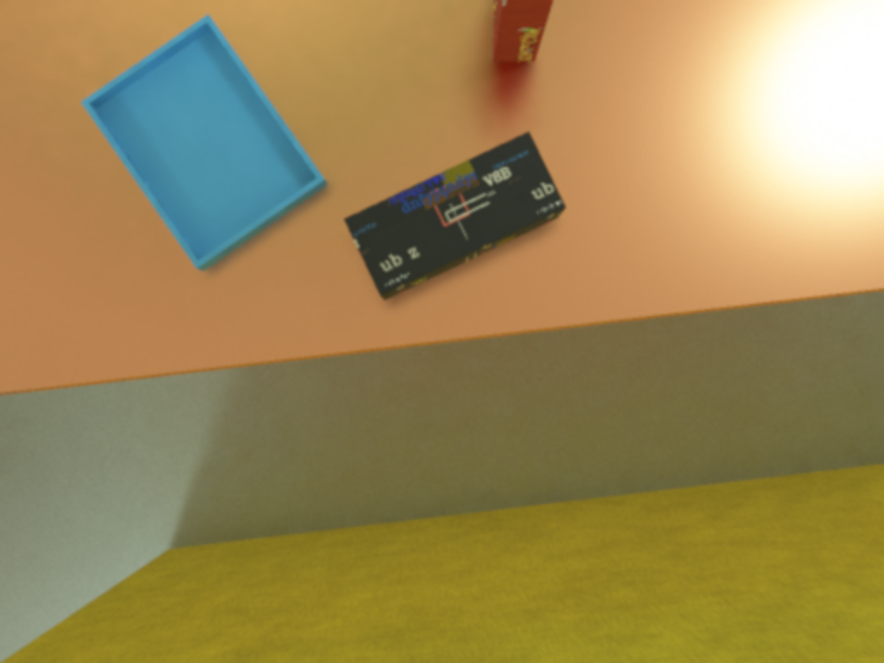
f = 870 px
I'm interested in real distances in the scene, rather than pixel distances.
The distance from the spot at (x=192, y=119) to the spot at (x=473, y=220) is 11.0 in.
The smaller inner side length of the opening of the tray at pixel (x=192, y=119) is 5.1 in.
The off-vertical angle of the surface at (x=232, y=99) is 90°.
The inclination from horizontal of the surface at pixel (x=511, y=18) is 90°.
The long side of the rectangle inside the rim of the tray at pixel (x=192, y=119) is 6.8 in.
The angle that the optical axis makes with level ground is 88°.
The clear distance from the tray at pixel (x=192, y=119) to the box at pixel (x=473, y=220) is 1.8 in.
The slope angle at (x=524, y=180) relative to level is 0°.
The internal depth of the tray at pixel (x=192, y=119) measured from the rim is 0.6 in.
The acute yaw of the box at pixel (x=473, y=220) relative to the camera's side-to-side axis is 25°.
